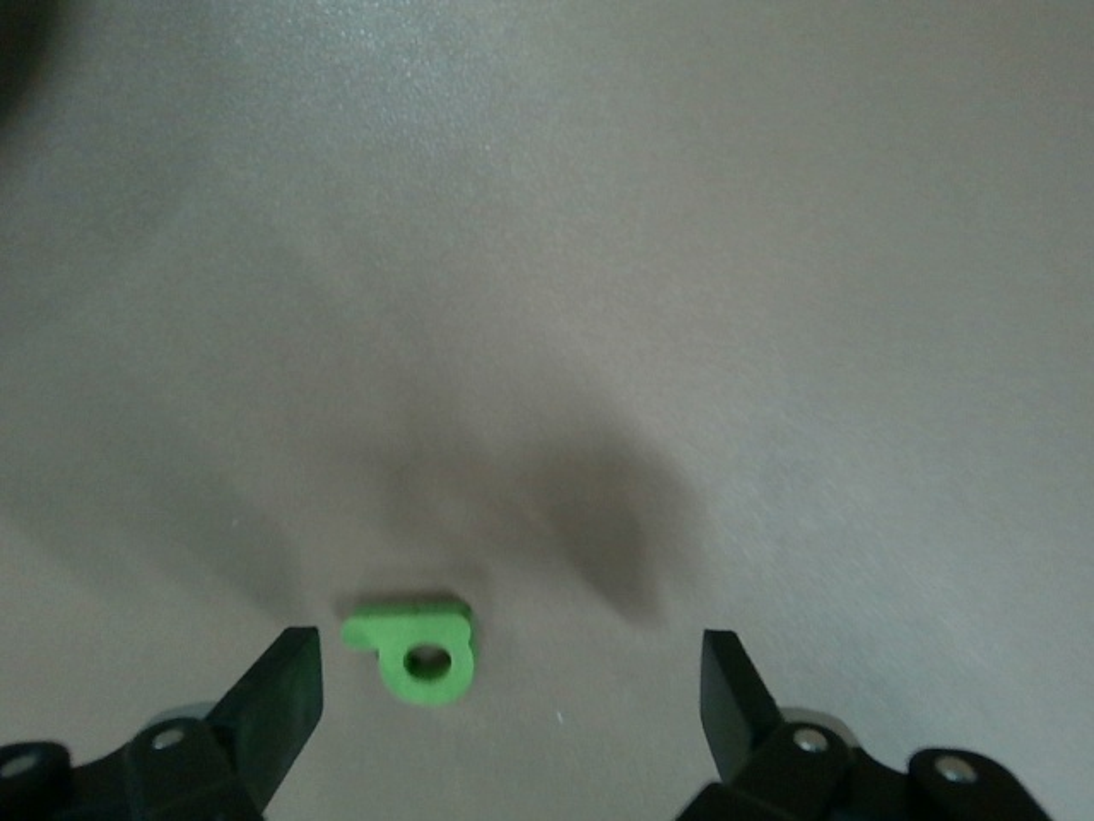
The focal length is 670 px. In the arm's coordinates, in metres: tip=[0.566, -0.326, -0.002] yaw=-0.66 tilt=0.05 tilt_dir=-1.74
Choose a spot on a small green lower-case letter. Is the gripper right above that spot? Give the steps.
Small green lower-case letter: pixel (412, 647)
Spot straight below the gripper: (511, 658)
Offset right in the image ~ -0.024 m
Offset up in the image ~ 0.005 m
Image right, in the arm's axes = (cos(yaw), sin(yaw)) = (cos(-0.66), sin(-0.66)) = (0.790, -0.613)
Image up, in the arm's axes = (-sin(yaw), cos(yaw)) = (0.613, 0.790)
Move = offset right * image right + offset up * image up = -0.024 * (0.790, -0.613) + 0.005 * (0.613, 0.790) = (-0.016, 0.019) m
Target = tip + move = (0.566, -0.326) + (-0.016, 0.019) = (0.550, -0.307) m
Length of the move = sqrt((-0.016)**2 + 0.019**2) = 0.025 m
Lined up (within 0.02 m)? 0.025 >= 0.02, so no
